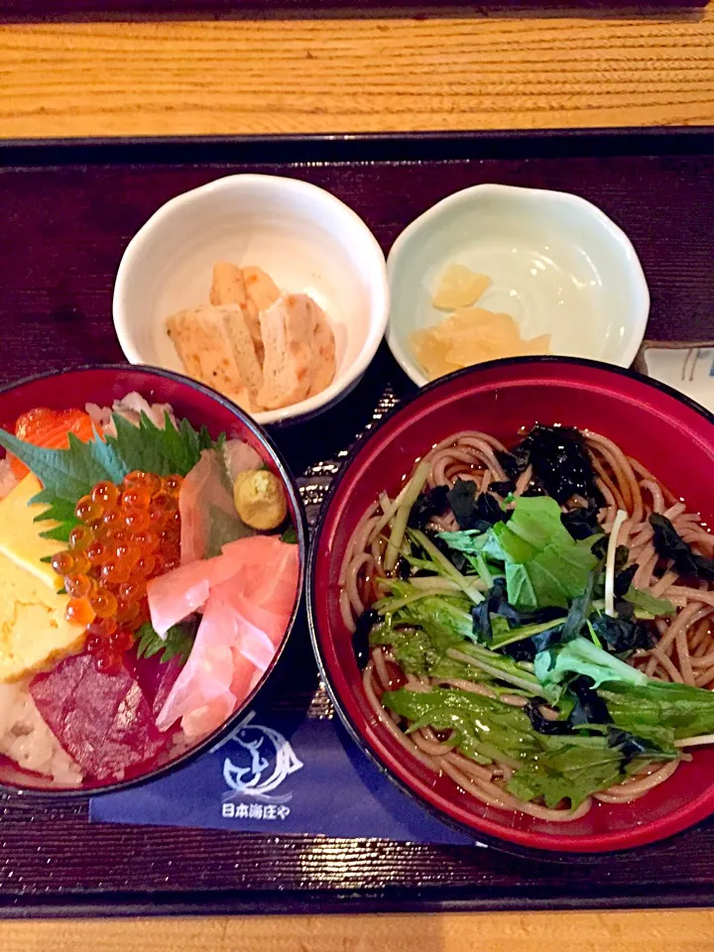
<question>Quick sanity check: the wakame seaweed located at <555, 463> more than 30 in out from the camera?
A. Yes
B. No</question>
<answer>B</answer>
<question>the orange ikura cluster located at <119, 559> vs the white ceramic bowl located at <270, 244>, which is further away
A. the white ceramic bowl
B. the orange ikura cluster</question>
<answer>A</answer>
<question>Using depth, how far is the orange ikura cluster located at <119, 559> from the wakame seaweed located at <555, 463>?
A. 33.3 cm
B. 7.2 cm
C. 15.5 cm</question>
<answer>C</answer>
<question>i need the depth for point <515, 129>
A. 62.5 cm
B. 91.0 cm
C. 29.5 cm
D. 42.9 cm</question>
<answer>D</answer>
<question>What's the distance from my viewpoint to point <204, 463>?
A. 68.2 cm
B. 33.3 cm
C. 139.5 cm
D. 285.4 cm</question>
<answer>B</answer>
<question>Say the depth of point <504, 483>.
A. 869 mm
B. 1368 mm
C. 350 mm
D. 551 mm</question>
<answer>C</answer>
